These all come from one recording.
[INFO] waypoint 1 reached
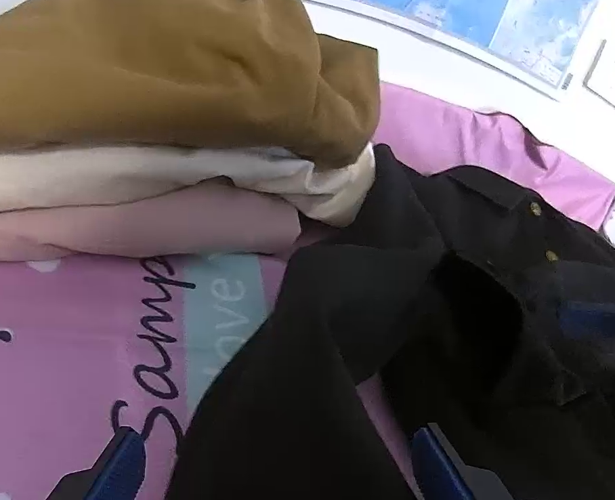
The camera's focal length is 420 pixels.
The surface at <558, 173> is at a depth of fifty-seven centimetres.
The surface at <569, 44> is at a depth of forty-five centimetres.
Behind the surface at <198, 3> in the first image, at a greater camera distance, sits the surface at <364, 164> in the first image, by nine centimetres.
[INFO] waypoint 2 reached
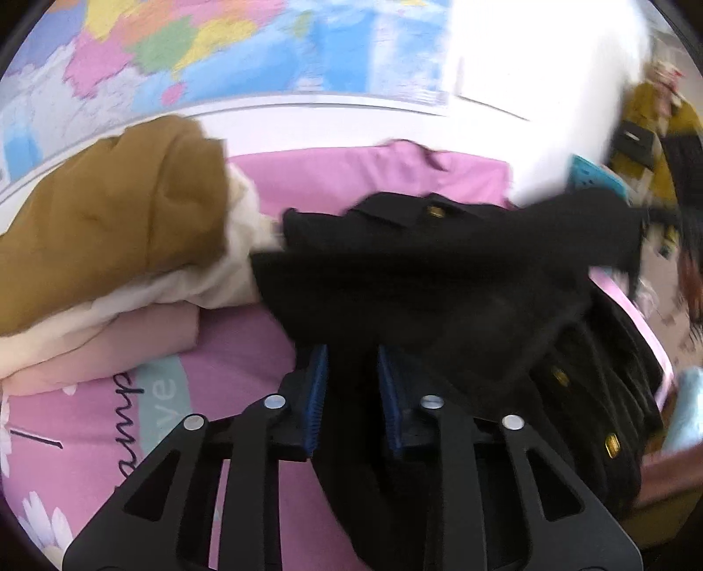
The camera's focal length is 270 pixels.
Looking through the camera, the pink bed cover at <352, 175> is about forty-one centimetres away.
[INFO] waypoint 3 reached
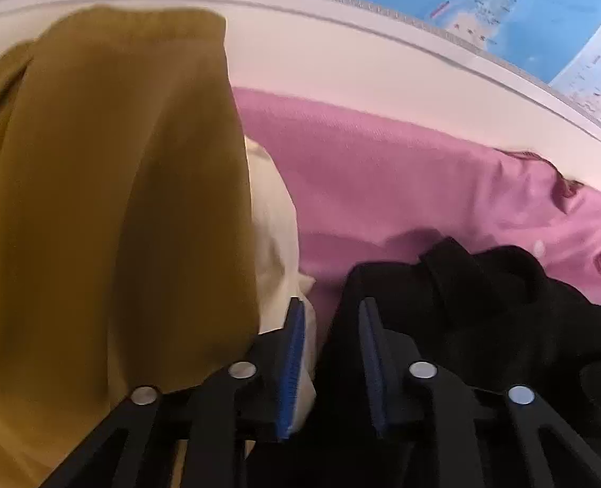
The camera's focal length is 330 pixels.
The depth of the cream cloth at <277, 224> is eighteen centimetres.
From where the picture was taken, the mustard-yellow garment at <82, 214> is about nine centimetres away.
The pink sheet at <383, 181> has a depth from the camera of twenty-eight centimetres.
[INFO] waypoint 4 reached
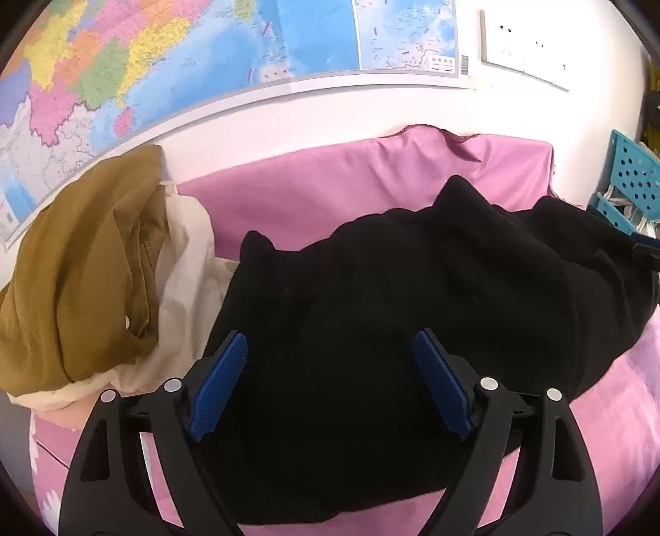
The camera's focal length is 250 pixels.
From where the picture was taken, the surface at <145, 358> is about thirteen centimetres away.
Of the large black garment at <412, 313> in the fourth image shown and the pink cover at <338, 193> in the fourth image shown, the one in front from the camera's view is the large black garment.
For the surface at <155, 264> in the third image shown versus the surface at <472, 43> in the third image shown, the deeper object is the surface at <472, 43> in the third image shown.
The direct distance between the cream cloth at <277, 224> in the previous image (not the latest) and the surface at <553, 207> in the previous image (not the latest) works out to thirty-four centimetres.
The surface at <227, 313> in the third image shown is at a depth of eleven centimetres.
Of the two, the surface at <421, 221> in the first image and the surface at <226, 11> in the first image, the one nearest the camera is the surface at <226, 11> in the first image.
